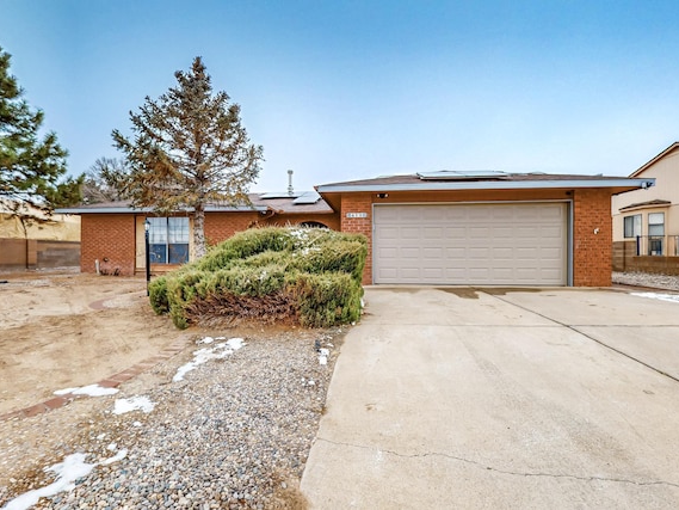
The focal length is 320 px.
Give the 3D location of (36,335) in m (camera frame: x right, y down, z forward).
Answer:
(-4.08, 1.08, 4.27)

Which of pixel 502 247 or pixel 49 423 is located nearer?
pixel 49 423

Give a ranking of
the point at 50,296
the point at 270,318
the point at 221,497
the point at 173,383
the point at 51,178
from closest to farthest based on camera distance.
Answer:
the point at 221,497, the point at 173,383, the point at 270,318, the point at 50,296, the point at 51,178

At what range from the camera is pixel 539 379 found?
8.50 feet

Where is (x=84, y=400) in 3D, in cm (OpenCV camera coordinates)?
(-190, 109, 237)

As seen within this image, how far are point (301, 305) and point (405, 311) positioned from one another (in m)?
1.87

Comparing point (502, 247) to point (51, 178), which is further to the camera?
point (51, 178)

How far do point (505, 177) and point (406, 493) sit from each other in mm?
8225

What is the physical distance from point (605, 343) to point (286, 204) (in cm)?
1277

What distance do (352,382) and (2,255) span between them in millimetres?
20039

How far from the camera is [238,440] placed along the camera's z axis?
183cm

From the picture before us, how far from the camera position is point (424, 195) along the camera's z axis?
8.17 m

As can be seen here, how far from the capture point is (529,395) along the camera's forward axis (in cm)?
233

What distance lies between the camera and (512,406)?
2188 millimetres

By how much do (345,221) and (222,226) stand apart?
21.2 feet

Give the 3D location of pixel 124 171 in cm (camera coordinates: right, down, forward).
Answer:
(-685, -267, 1011)

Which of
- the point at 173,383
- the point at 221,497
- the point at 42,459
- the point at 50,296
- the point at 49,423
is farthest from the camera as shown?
the point at 50,296

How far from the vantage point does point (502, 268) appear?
8.07 m

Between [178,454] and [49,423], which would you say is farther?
[49,423]

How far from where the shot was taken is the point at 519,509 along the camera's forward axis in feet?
4.38

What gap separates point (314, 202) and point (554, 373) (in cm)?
1242

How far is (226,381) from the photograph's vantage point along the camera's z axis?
2.64 m

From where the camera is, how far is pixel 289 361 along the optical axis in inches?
119
